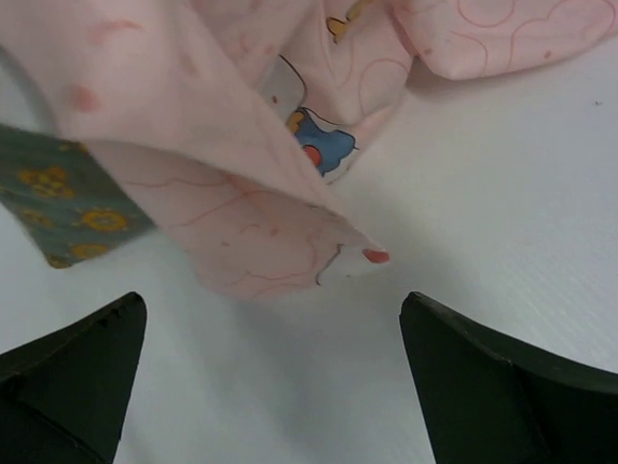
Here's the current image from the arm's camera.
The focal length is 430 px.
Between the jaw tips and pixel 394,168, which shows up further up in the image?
In the image, pixel 394,168 appears further up.
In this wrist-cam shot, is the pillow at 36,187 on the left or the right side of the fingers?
Looks like left.
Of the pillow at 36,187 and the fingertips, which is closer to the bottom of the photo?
The fingertips are nearer the bottom of the photo than the pillow at 36,187.
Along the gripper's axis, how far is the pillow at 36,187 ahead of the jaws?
Close to 79 millimetres.
